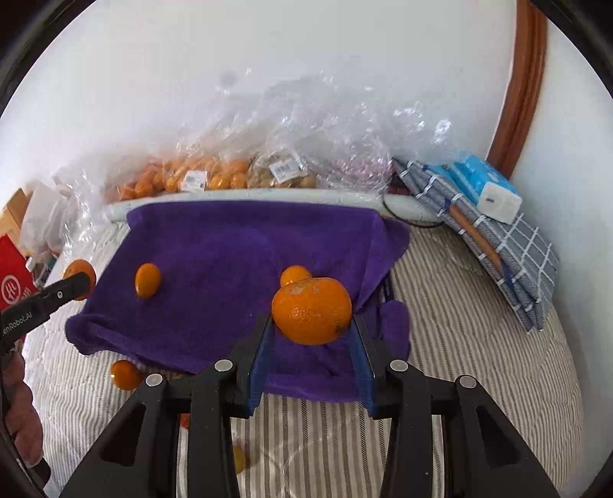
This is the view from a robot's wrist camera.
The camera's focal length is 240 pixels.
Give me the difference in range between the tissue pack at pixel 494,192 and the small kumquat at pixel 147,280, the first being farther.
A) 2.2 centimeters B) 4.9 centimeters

B

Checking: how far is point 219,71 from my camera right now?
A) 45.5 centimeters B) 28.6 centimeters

B

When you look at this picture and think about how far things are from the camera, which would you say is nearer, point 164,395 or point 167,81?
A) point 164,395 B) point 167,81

A

